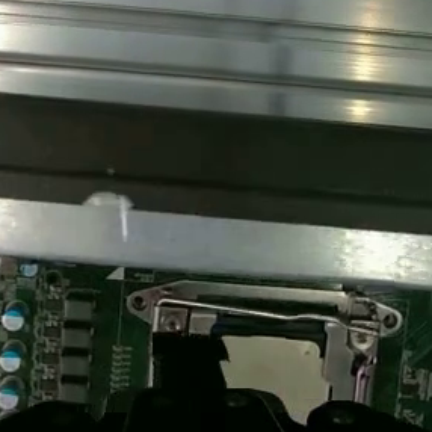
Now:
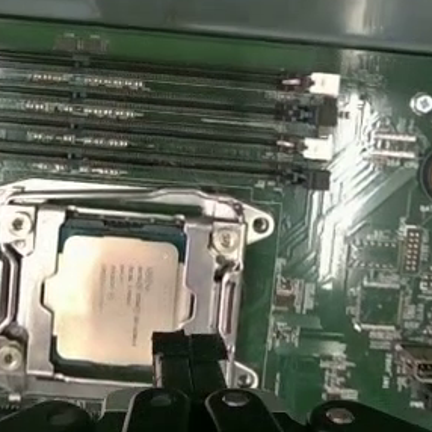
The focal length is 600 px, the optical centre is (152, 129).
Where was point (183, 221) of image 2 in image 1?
[324, 321]
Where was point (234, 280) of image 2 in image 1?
[368, 373]
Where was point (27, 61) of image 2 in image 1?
hidden
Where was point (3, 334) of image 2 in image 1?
hidden
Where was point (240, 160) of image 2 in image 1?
hidden
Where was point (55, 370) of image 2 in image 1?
out of view
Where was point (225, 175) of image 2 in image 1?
hidden
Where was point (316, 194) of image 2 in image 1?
out of view
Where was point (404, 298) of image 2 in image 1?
out of view
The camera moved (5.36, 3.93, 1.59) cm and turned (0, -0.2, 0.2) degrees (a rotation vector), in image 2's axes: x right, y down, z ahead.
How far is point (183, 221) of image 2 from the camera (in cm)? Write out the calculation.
Match in image 1: (324, 321)
Lens distortion: small
With the camera's turn undone = (324, 321) rotated by (0, 0.2, -0.2) degrees = (327, 321)
Disparity in x = 327 - 183 = 144 px
Pixels from centre = 327 - 152 = 175 px
Depth = (focal length × move right - pixels from centre × move ahead) / disparity = (600 × 5.36 - 175 × 1.59) / 144 = (3216 - 278.25) / 144 = 2937.75 / 144 = 20.4 cm
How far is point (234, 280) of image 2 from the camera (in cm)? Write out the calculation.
Match in image 1: (368, 373)
Lens distortion: small
With the camera's turn undone = (368, 373) rotated by (0, 0.2, -0.2) degrees = (371, 373)
Disparity in x = 371 - 234 = 137 px
Pixels from centre = 371 - 152 = 219 px
Depth = (focal length × move right - pixels from centre × move ahead) / disparity = (600 × 5.36 - 219 × 1.59) / 137 = (3216 - 348.21) / 137 = 2867.79 / 137 = 20.9 cm
